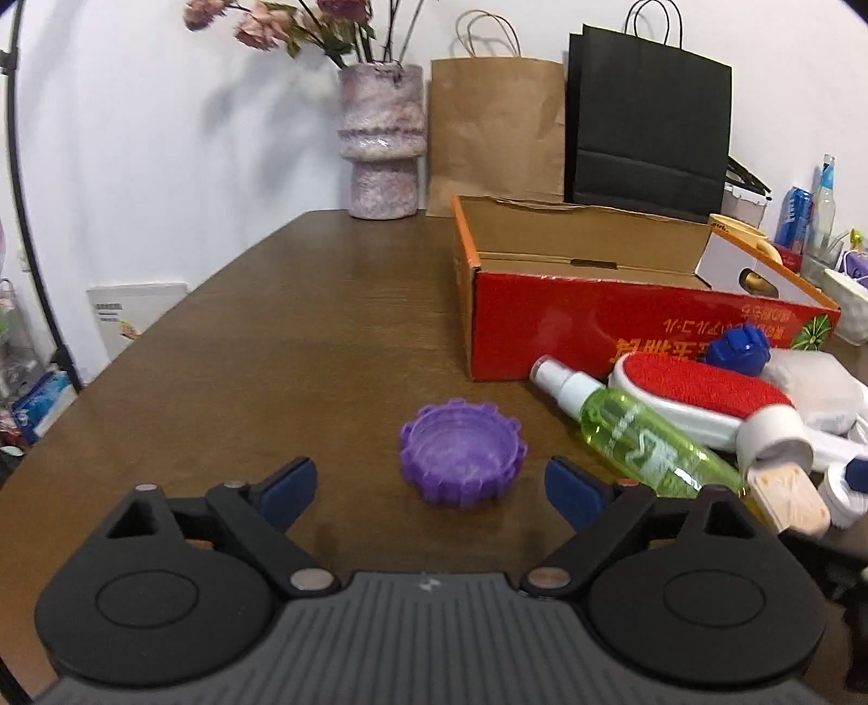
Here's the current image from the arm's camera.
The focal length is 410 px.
Question: To make the centring error on the red cardboard box at (583, 284) worse, should the camera be rotated left or right?
Answer: Left

Question: If the photo were rotated a quarter turn counterclockwise, would the red cardboard box at (583, 284) end up nearer the bottom or top?
Answer: Top

